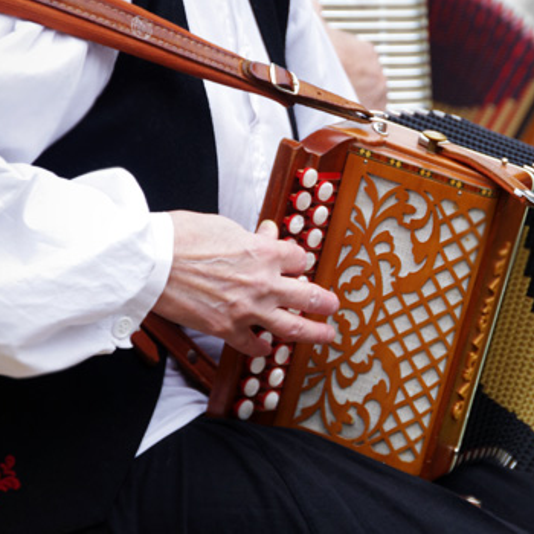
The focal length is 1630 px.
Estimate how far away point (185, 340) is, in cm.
136.5
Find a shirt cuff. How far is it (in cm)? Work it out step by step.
Location: (153, 283)
Edges: (122, 347), (171, 218)
Apparent size = √((171 - 122)² + (347 - 218)²) = 138 px
True size ≈ 10.5 cm
Depth = focal length · true size / apparent size = 1630 · 10.5 / 138 = 124.0 cm
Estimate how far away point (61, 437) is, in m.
1.296
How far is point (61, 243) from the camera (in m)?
1.212
